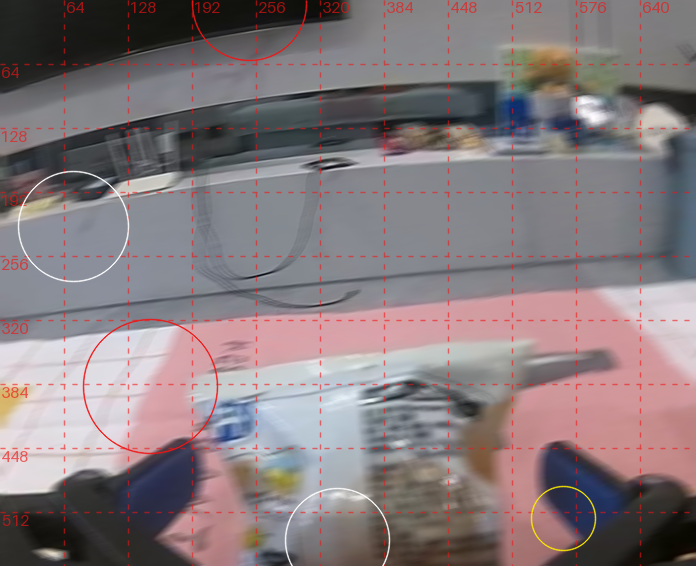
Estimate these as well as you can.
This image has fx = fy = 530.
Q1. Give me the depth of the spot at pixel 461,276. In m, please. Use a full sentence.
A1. The spot at pixel 461,276 sits 1.37 m from the camera.

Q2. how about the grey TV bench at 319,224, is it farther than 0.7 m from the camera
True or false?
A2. True.

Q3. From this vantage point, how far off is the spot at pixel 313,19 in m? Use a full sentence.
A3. Looking through the camera, the spot at pixel 313,19 is about 1.28 m away.

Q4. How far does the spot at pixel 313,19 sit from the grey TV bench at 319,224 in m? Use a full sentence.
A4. The grey TV bench at 319,224 and the spot at pixel 313,19 are 0.55 m apart.

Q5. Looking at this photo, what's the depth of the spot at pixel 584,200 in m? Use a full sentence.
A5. Measured from the camera, the spot at pixel 584,200 is 1.30 m away.

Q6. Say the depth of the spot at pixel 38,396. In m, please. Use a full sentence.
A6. The spot at pixel 38,396 lies at roughly 0.28 m from the camera.

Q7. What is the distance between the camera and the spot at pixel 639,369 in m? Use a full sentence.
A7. In camera coordinates, the spot at pixel 639,369 has a depth of 0.25 m.

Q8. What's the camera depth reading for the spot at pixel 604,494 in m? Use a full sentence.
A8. By my estimate, the spot at pixel 604,494 is 0.10 m from the camera.

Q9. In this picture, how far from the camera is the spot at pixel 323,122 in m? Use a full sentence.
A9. From where the picture was taken, the spot at pixel 323,122 is about 1.50 m away.

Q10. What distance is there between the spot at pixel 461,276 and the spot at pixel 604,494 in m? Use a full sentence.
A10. Measured point to point, the spot at pixel 461,276 and the spot at pixel 604,494 are 1.30 m apart.

